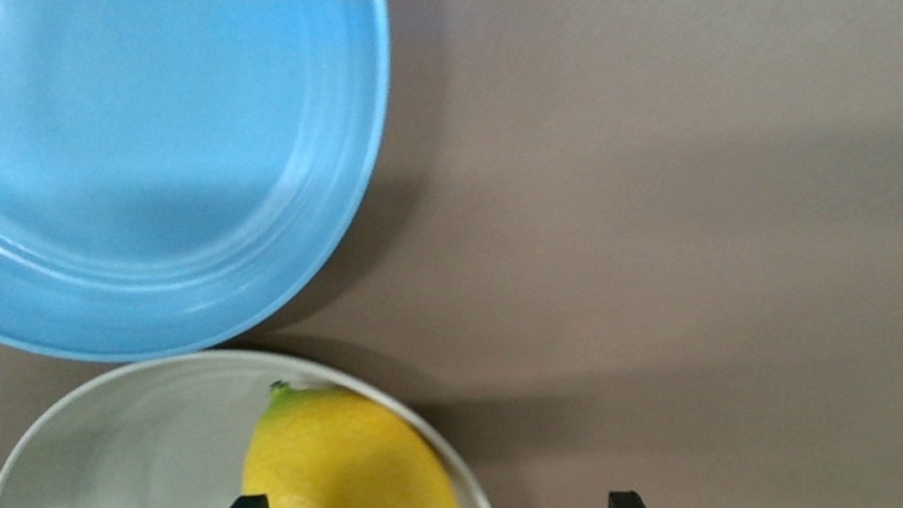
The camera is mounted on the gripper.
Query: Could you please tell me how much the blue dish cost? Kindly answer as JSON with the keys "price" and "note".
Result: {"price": null, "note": "The price can't be told from the photo."}
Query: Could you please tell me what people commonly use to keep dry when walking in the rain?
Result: An umbrella or raincoat
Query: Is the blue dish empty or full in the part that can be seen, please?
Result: It looks empty.
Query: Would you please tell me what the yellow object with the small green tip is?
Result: It looks like a lemon.
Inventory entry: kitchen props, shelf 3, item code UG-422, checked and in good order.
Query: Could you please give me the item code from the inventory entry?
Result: UG-422
Query: Which is closer to the gripper's jaws: the yellow lemon located at column 352, row 507, or the spot located at column 91, row 483?
Result: the yellow lemon
